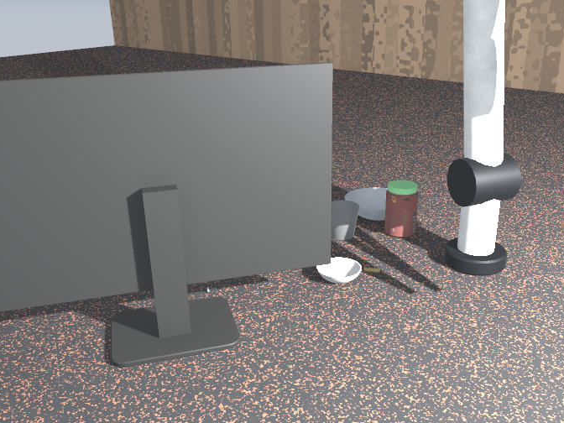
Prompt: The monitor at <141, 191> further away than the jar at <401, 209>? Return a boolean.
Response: False

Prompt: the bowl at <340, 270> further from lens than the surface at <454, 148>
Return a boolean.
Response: False

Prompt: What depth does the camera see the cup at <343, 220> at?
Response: 1.38 m.

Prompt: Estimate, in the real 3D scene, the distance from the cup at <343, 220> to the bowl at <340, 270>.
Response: 0.17 m.

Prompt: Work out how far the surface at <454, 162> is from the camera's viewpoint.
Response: 1.21 m.

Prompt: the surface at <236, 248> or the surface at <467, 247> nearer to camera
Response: The surface at <236, 248>.

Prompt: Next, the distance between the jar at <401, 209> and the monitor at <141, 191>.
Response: 0.67 m.

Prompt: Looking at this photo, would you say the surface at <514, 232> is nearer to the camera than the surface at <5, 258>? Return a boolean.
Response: False

